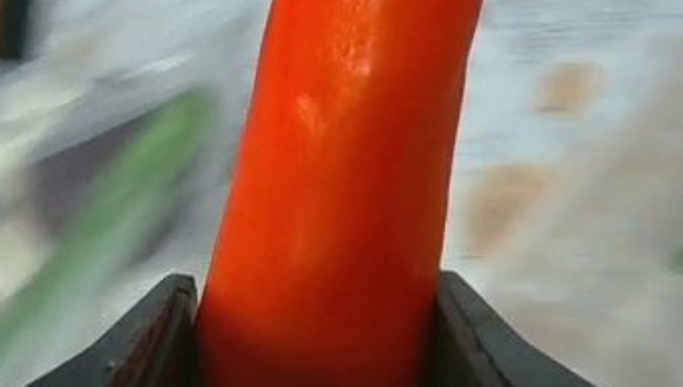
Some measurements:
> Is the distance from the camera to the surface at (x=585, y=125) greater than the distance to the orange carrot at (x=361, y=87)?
yes
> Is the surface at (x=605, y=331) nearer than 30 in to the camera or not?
yes
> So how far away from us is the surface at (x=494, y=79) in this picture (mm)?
358 mm.
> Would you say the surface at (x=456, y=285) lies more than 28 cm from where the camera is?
no
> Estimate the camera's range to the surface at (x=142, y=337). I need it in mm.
It's about 106 mm away.
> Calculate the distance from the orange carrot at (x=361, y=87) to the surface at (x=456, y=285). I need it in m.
My estimate is 0.036 m.
